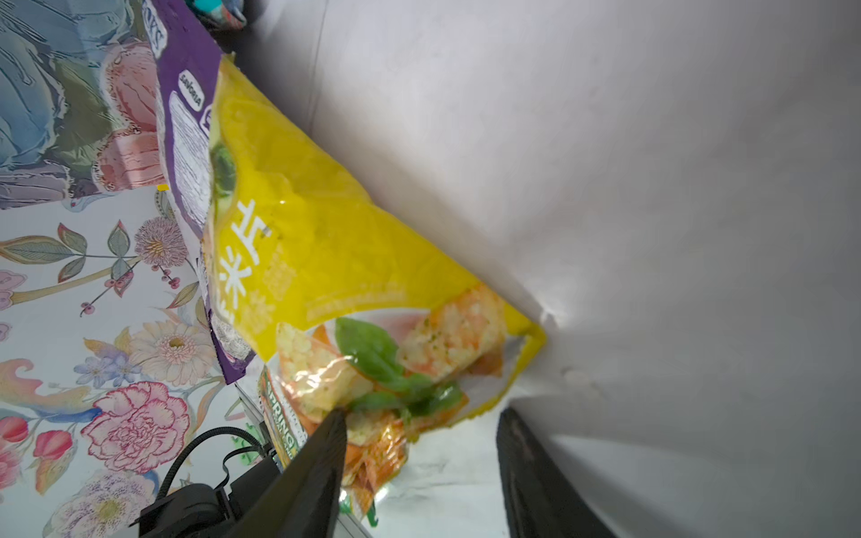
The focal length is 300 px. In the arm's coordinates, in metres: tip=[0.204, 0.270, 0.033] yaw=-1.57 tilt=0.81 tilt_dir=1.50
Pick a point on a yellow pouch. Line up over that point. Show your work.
Yellow pouch: at (381, 333)
Spot straight below the gripper: (415, 426)
Offset right in the image ~ -0.004 m
Offset up in the image ~ 0.036 m
Image right, in the arm's axes = (cos(yaw), sin(yaw)) = (cos(-1.57), sin(-1.57)) = (0.001, -1.000)
Image up, in the arm's axes = (-sin(yaw), cos(yaw)) = (1.000, 0.001)
Move = offset right * image right + offset up * image up = -0.004 * (0.001, -1.000) + 0.036 * (1.000, 0.001) = (0.036, 0.004) m
Target = tip + move = (0.204, 0.270) + (0.036, 0.004) = (0.240, 0.274) m
Distance to move = sqrt(0.036**2 + 0.004**2) = 0.036 m
Lined up before moving (within 0.02 m)? 0.036 >= 0.02, so no
